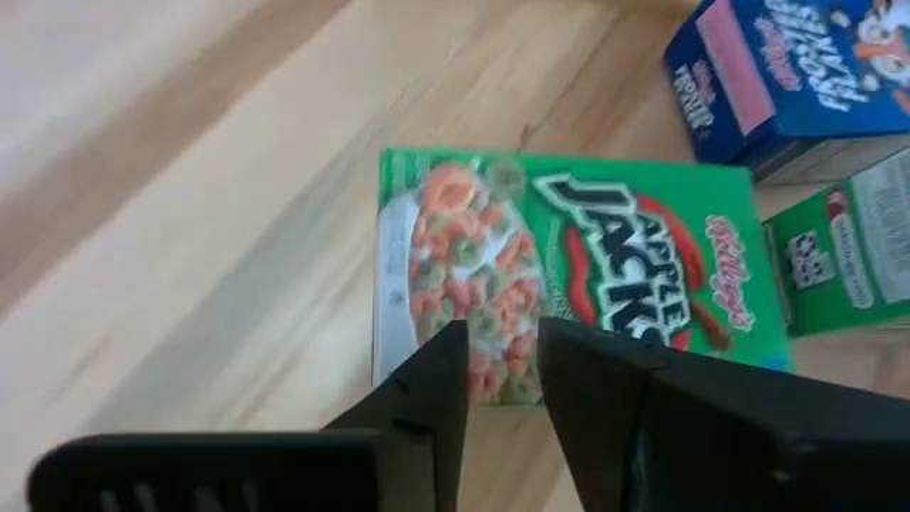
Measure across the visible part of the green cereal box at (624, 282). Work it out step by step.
Physical span: about 12.3 cm
Edge pixels: (377, 273), (774, 289)
Span in pixels = sqrt((774 - 377)^2 + (289 - 273)^2) = 397 px
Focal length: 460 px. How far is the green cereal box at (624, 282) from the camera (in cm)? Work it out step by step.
Depth = focal length * physical span / span in pixels = 460 * 12.3 / 397 = 14.3 cm
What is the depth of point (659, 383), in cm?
6.1
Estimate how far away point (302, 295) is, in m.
0.162
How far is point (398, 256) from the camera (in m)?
0.130
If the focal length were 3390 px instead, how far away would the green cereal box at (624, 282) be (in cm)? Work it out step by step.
Depth = focal length * physical span / span in pixels = 3390 * 12.3 / 397 = 105.0 cm
